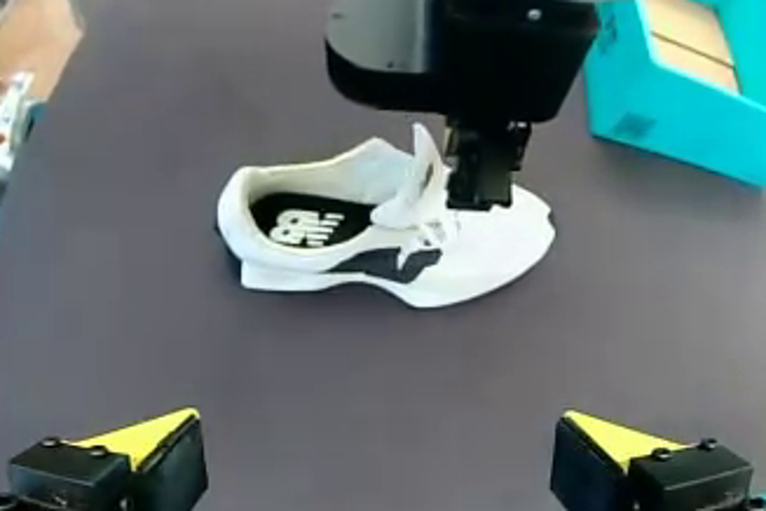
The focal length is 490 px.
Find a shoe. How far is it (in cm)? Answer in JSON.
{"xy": [385, 230], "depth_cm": 36.2}
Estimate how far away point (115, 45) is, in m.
0.513
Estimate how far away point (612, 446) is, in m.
0.089
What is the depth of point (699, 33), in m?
0.621
